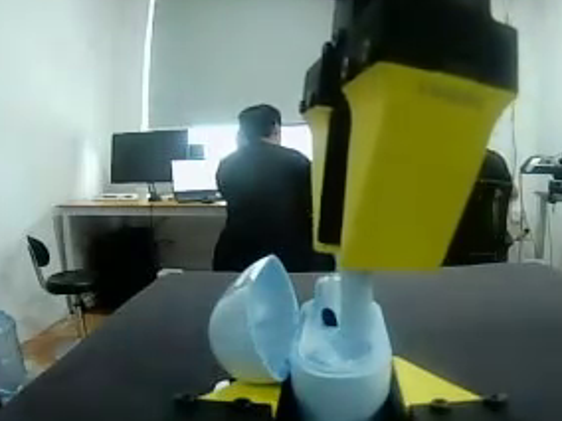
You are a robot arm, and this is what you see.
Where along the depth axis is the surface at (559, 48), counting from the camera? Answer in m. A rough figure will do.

around 2.3m

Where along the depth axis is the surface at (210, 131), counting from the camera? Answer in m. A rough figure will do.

around 2.6m

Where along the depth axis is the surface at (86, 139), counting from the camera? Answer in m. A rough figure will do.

around 2.5m

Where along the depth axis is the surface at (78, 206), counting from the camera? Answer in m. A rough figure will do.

around 2.1m

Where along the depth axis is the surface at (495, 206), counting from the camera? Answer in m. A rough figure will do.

around 1.6m

